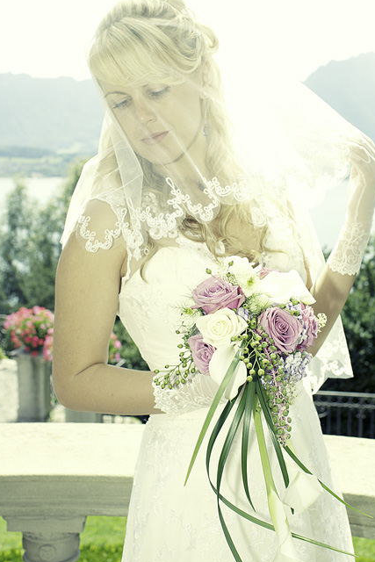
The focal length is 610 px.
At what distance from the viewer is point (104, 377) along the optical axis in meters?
1.93

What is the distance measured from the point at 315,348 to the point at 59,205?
45.0 meters

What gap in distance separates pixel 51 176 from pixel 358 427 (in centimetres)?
4427

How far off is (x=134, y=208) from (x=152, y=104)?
0.36m

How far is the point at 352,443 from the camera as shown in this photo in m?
3.12

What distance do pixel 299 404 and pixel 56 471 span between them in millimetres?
1181

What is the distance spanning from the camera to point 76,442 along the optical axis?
3.13 meters

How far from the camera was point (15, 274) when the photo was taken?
4541cm

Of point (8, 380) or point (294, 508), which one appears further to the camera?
point (8, 380)

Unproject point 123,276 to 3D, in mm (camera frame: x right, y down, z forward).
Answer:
(-208, -16, 1988)

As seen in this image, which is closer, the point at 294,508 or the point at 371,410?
the point at 294,508

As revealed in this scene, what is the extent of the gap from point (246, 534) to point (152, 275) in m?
0.88

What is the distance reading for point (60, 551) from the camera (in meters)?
2.78

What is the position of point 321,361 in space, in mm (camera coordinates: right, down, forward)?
(576, 345, 2619)

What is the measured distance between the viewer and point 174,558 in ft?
6.53

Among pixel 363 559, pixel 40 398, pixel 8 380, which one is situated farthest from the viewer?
pixel 8 380

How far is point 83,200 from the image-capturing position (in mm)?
2212

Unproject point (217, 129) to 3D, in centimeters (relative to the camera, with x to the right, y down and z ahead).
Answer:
(11, -58, 232)

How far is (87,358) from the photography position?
6.34 ft

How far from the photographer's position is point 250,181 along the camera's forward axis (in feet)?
7.23

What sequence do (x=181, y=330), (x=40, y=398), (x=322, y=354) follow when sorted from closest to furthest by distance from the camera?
(x=181, y=330) < (x=322, y=354) < (x=40, y=398)

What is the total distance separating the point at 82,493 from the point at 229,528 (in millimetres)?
956
